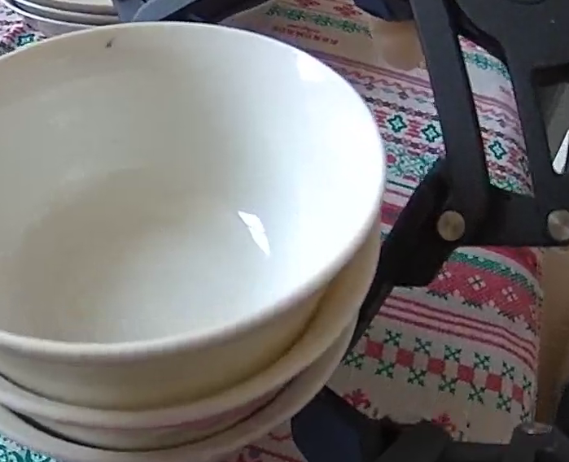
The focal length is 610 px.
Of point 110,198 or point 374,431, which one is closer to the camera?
point 374,431

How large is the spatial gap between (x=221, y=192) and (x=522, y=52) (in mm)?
89

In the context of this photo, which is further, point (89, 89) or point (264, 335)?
point (89, 89)

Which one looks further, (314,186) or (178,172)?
(178,172)

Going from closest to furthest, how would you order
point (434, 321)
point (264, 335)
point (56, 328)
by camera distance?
point (264, 335), point (56, 328), point (434, 321)

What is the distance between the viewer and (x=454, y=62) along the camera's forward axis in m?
0.145

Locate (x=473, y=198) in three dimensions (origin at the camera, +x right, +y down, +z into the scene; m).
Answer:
(0.046, -0.008, 0.143)

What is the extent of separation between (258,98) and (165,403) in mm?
91

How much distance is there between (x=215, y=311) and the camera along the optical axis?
5.53 inches

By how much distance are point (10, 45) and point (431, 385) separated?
0.935ft

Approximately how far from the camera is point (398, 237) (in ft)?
0.497

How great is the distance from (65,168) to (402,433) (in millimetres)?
110

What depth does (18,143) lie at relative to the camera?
14.6 centimetres

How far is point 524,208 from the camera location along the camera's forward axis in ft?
0.463

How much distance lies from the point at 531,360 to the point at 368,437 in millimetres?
128

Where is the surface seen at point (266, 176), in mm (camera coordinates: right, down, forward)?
(-5, -14, 160)

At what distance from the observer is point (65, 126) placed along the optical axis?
156 millimetres

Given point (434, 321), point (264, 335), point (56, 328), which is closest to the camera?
point (264, 335)

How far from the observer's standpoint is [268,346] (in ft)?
0.318

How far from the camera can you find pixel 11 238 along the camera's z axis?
5.53 inches

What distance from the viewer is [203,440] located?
0.348ft

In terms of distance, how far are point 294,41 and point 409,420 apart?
0.239 meters

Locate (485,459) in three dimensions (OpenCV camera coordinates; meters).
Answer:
(0.039, 0.041, 0.104)
